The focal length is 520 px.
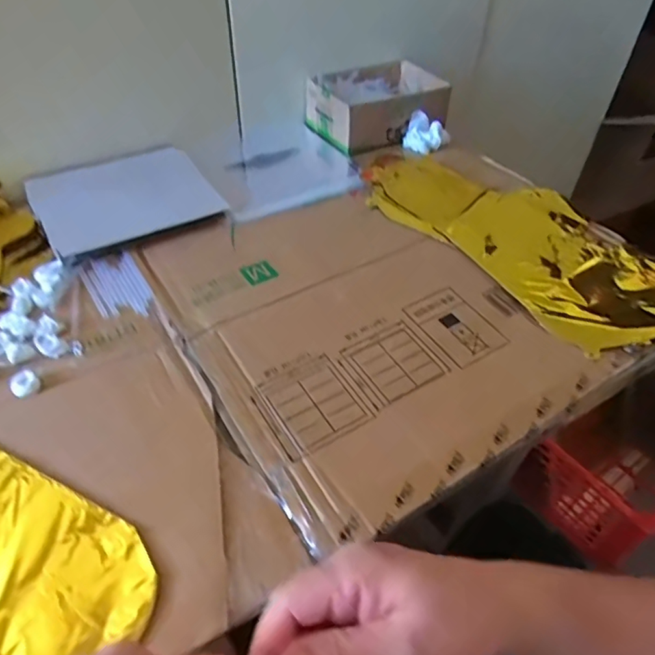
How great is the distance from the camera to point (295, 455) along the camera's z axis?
1.362ft

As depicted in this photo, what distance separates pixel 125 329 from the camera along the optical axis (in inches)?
19.75

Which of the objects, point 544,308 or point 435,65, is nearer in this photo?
point 544,308

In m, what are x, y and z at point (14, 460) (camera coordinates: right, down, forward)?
(-0.239, 0.102, 0.395)

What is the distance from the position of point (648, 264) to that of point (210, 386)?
1.662 ft

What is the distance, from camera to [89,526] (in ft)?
1.192

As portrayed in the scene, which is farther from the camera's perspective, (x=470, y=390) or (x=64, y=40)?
(x=64, y=40)

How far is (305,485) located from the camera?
39.8 cm

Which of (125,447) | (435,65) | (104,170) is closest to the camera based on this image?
(125,447)

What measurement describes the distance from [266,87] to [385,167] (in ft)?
0.776

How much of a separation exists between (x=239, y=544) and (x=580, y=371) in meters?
0.344

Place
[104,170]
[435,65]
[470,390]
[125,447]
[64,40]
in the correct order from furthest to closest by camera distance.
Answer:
[435,65]
[104,170]
[64,40]
[470,390]
[125,447]

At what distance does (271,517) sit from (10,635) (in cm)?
17.3

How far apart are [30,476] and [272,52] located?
0.653 meters

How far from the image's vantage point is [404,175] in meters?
0.694

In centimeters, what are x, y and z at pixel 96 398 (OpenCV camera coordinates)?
(-19.6, 6.0, 43.7)

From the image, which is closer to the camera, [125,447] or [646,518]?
[125,447]

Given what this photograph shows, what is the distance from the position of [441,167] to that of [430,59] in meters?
0.465

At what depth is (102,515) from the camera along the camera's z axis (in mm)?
369

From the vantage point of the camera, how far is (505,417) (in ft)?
1.482

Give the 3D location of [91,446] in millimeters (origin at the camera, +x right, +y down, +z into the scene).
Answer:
(-185, 94, 405)

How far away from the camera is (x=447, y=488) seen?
1.317 ft

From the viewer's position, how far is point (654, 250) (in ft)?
7.157
